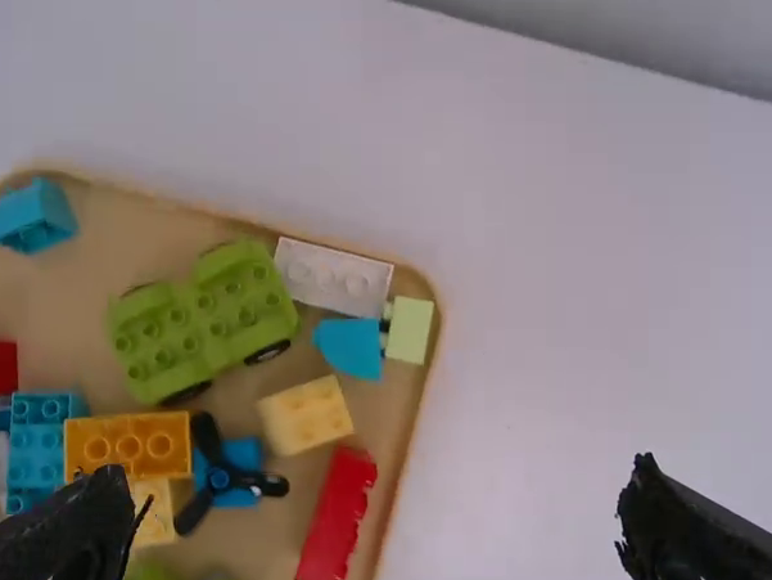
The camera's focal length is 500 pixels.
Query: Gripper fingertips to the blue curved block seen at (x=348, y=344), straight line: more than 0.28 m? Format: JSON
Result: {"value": false}
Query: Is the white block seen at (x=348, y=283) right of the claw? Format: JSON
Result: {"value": false}
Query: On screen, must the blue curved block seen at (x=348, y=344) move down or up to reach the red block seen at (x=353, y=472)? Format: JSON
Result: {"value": "down"}
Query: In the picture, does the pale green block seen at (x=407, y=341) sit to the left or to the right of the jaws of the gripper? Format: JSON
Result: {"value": "right"}
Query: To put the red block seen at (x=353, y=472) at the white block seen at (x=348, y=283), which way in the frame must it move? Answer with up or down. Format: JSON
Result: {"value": "up"}
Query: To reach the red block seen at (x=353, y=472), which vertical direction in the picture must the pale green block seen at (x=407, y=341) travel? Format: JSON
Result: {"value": "down"}
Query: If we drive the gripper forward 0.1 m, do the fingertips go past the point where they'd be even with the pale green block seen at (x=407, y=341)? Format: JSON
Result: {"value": false}
